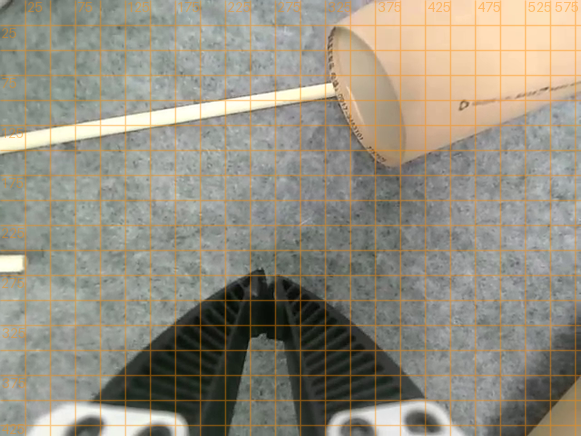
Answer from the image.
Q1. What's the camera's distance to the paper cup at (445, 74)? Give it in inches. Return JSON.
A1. {"result_in": 4.7}

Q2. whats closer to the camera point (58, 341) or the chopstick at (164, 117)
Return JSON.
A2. {"result": "point (58, 341)"}

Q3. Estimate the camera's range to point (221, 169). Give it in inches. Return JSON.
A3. {"result_in": 6.2}

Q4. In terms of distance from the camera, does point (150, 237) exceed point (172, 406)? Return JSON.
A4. {"result": true}

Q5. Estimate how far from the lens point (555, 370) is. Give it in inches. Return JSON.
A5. {"result_in": 6.5}

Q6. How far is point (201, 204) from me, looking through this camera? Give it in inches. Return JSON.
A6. {"result_in": 6.1}

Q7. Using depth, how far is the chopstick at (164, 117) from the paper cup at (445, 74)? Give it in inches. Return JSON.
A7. {"result_in": 4.0}

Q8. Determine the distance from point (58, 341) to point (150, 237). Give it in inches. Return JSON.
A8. {"result_in": 1.8}

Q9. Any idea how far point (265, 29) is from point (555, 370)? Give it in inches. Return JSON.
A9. {"result_in": 7.2}

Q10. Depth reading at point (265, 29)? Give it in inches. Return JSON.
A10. {"result_in": 6.8}

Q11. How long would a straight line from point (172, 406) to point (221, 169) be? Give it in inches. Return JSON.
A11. {"result_in": 3.8}

